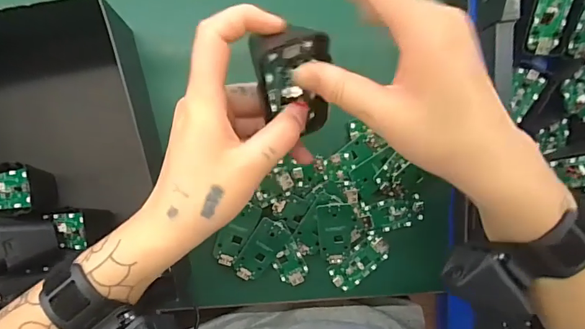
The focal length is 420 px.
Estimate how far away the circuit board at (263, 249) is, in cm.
39.8
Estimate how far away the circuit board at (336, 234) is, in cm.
39.5
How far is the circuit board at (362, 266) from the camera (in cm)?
41.3
